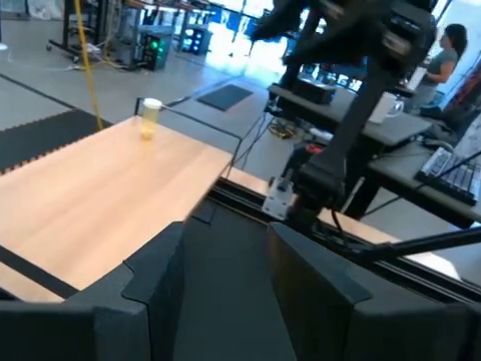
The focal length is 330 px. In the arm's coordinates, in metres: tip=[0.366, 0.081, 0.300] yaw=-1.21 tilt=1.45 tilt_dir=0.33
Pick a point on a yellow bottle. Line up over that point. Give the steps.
Yellow bottle: pixel (153, 104)
Where the gripper would land: below the picture
Offset right in the picture: about -0.057 m
Offset up in the picture: about 0.406 m
Picture right, in the arm's axes = (cos(yaw), sin(yaw)) = (cos(-1.21), sin(-1.21)) = (0.353, -0.936)
Picture up, in the arm's axes = (-sin(yaw), cos(yaw)) = (0.936, 0.353)
Move = offset right * picture right + offset up * picture up = -0.057 * (0.353, -0.936) + 0.406 * (0.936, 0.353) = (0.360, 0.197) m
Target = tip + move = (0.366, 0.081) + (0.360, 0.197) = (0.726, 0.278) m
Distance to move = sqrt(0.360^2 + 0.197^2) = 0.410 m
Already lined up (within 0.02 m)? 0.410 >= 0.02, so no
